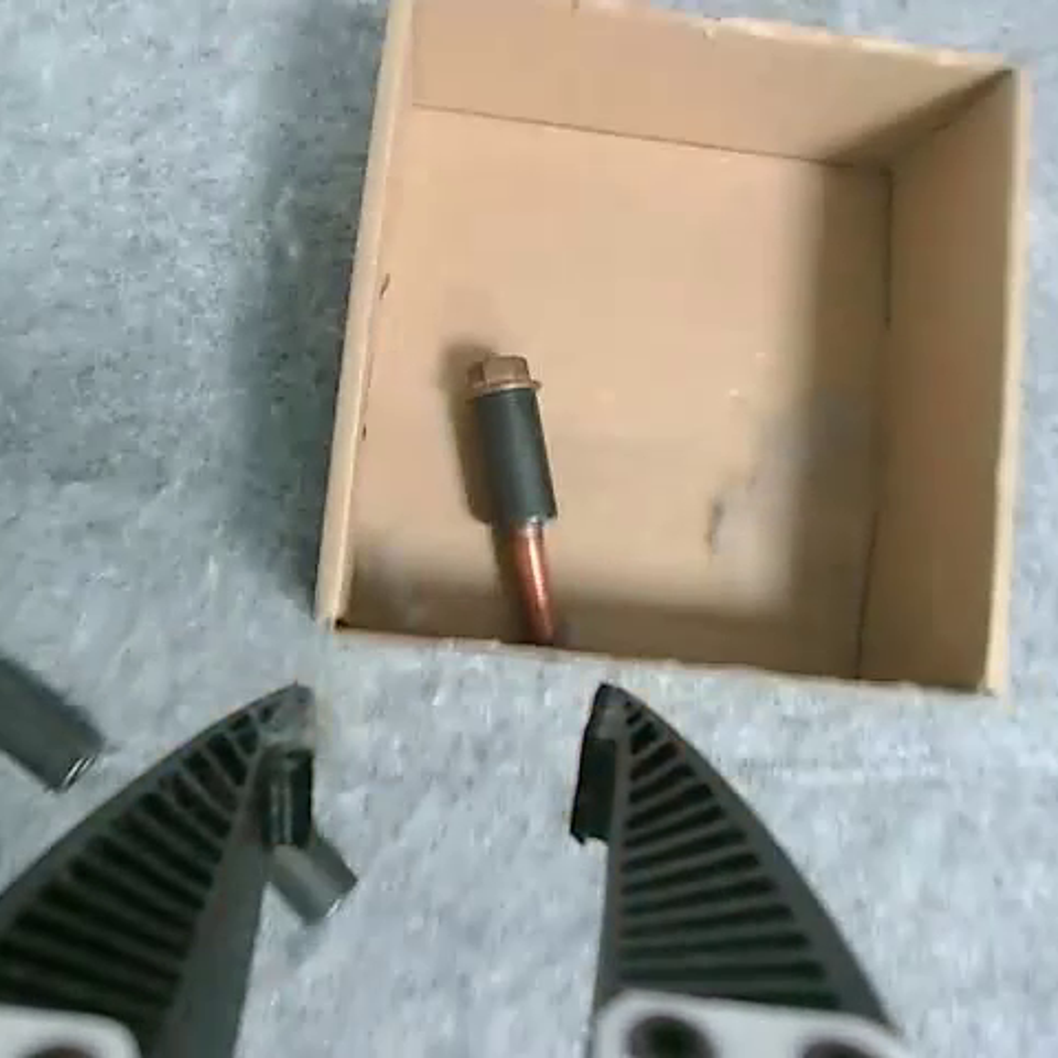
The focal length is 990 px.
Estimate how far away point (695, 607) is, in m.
0.266
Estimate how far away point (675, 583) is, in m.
0.267
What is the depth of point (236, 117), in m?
0.279
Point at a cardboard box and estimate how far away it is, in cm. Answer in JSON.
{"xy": [677, 441], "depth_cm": 27.2}
